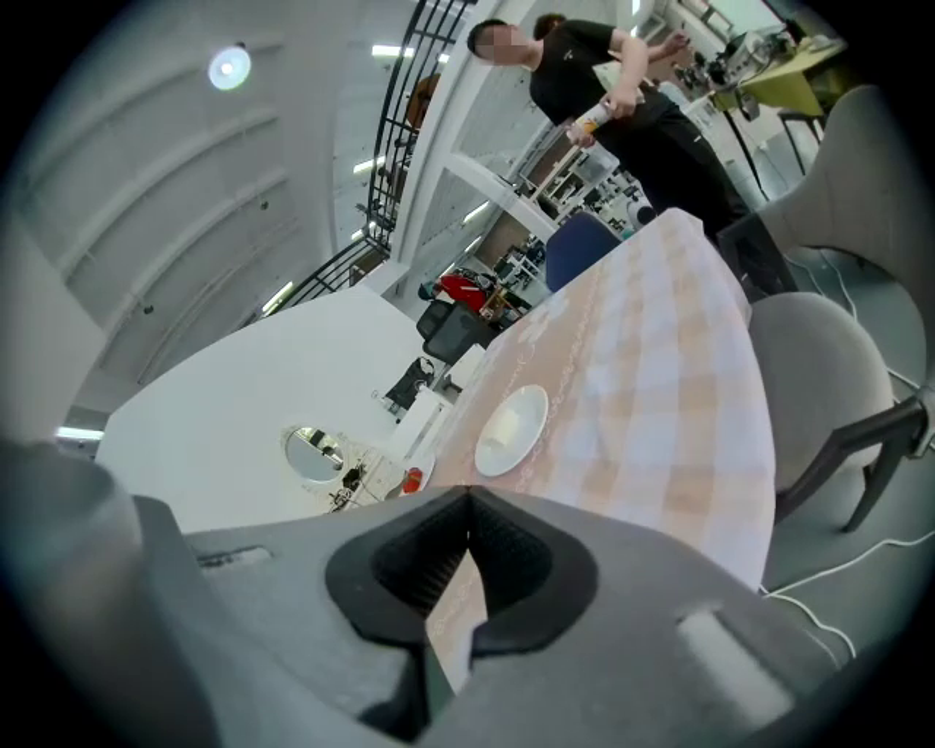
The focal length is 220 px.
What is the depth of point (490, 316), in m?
1.80
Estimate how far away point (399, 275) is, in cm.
380.8
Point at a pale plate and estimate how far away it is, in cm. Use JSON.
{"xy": [512, 430], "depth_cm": 31.1}
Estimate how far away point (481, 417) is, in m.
0.45
